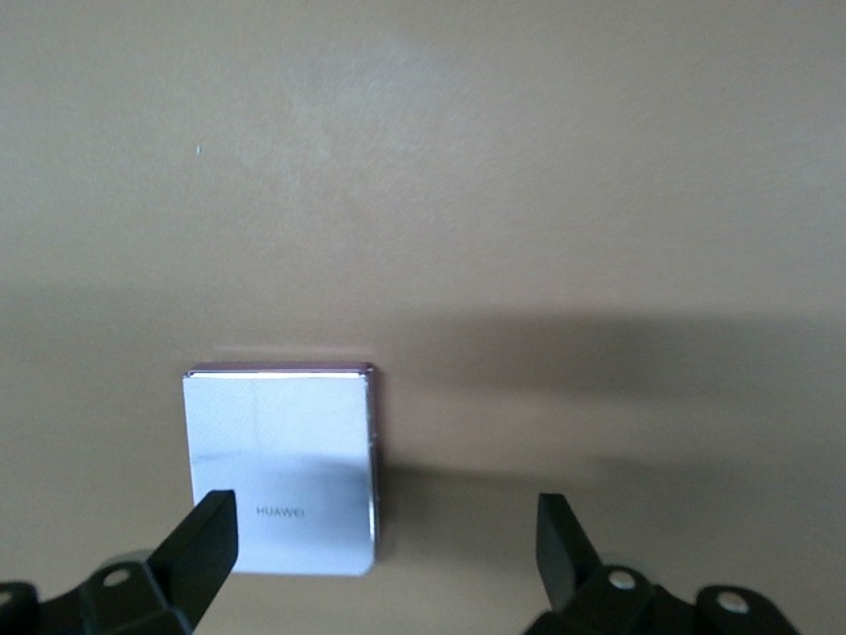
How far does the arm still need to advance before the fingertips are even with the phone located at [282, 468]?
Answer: 1.4in
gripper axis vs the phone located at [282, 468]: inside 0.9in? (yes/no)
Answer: no
